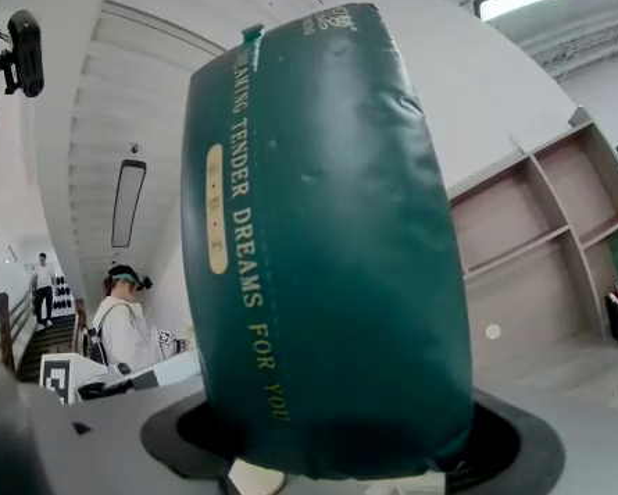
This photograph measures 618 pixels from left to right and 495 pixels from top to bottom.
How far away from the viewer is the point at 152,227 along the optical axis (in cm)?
234.5

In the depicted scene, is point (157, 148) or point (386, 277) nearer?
point (386, 277)

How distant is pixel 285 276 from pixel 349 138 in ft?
0.165

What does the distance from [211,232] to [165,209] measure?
8.967ft

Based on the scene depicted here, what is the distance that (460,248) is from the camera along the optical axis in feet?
1.870

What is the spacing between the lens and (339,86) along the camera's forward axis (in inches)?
2.71

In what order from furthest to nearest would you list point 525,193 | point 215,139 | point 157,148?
point 157,148 > point 525,193 > point 215,139

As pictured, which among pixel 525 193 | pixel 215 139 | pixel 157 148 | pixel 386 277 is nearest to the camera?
pixel 386 277

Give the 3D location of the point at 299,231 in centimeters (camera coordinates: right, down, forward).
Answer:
(-0.3, -0.5, 6.6)

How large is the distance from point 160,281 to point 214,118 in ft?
10.843

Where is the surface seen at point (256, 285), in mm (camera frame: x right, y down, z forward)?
(-18, 12, 69)

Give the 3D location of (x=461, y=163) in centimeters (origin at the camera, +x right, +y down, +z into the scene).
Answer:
(49.2, -29.3, 57.0)

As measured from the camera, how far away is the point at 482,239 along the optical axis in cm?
52.7

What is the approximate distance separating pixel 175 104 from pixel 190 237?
197.2cm

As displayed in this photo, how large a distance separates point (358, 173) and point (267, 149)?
0.109 ft

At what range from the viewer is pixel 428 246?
0.062 m

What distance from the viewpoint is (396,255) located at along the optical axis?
0.060 meters

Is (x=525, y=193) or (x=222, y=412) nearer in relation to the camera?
(x=222, y=412)

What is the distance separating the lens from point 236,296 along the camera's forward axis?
0.071m

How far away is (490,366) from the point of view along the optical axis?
47.0cm

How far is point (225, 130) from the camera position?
0.261ft

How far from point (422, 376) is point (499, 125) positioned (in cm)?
84.8
